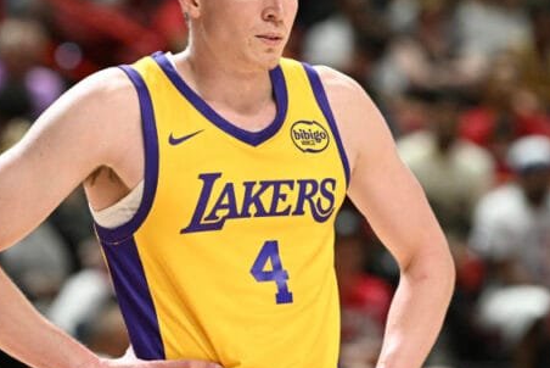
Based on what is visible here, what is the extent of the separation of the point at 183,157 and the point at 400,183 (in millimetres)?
898

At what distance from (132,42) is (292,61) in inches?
682

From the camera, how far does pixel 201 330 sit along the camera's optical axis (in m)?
7.26

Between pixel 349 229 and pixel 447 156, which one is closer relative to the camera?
pixel 349 229

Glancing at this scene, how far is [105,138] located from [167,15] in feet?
60.6

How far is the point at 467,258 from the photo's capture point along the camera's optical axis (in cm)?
2079

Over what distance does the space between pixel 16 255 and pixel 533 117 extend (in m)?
7.07

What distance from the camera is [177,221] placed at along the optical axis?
723 centimetres

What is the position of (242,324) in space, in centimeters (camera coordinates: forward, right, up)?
(721, -7, -30)

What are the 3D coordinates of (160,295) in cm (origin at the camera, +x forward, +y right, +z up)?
(730, -25, -24)

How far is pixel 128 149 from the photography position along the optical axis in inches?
284

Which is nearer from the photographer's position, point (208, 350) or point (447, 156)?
point (208, 350)

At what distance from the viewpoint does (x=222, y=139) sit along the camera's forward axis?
738 cm

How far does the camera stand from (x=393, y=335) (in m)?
7.88

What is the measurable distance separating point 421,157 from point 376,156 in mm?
14688

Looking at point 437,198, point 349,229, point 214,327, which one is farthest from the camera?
point 437,198

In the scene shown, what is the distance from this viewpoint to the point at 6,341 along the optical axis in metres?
7.10

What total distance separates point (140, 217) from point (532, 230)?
47.3 ft

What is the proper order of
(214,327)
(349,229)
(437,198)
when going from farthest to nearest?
(437,198) → (349,229) → (214,327)

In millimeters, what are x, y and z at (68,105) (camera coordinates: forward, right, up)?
(7216, -443, 169)

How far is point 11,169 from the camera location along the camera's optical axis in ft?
23.4

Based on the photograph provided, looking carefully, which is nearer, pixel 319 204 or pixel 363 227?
pixel 319 204

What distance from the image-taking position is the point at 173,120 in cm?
735
